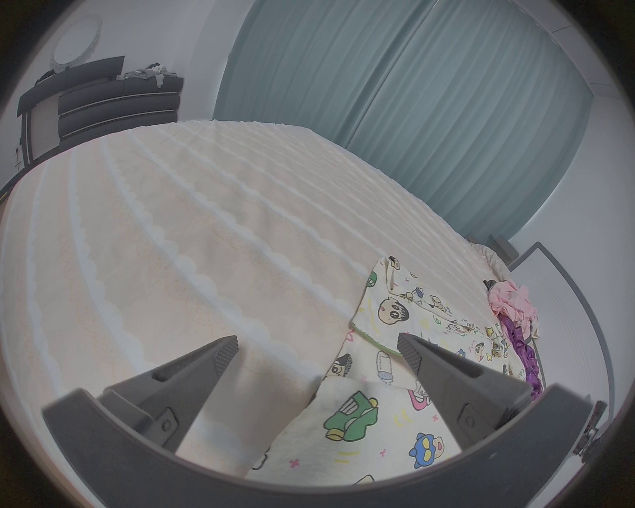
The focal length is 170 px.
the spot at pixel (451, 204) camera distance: 114.3 centimeters
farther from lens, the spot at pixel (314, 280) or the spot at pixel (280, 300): the spot at pixel (314, 280)
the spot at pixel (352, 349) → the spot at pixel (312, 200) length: 25.1 centimeters
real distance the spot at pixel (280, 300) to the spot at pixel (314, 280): 4.7 centimeters
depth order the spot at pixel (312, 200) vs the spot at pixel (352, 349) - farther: the spot at pixel (312, 200)
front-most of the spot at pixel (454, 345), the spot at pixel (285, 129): the spot at pixel (454, 345)
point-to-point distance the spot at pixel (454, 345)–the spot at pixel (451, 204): 139.6 centimeters
